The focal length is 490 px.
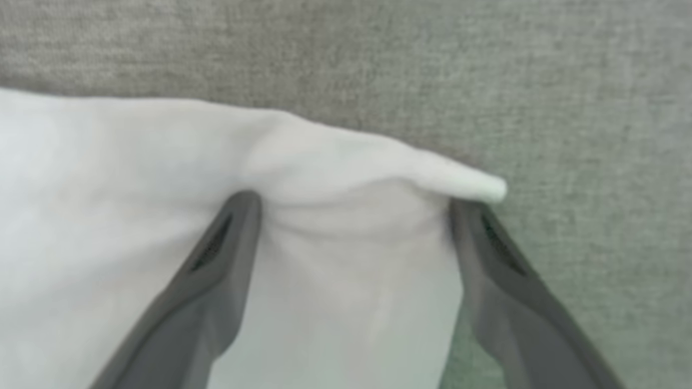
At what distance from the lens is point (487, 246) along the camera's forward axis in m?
0.09

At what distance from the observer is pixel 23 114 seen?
3.91 inches

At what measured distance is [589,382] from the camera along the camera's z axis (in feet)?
0.22

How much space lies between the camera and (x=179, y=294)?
0.262ft

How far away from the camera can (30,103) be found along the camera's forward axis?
0.327 ft

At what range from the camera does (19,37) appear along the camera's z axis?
0.333ft

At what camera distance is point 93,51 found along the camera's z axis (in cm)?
10.3

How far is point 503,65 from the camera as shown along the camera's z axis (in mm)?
104

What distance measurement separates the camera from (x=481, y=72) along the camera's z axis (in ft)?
0.34
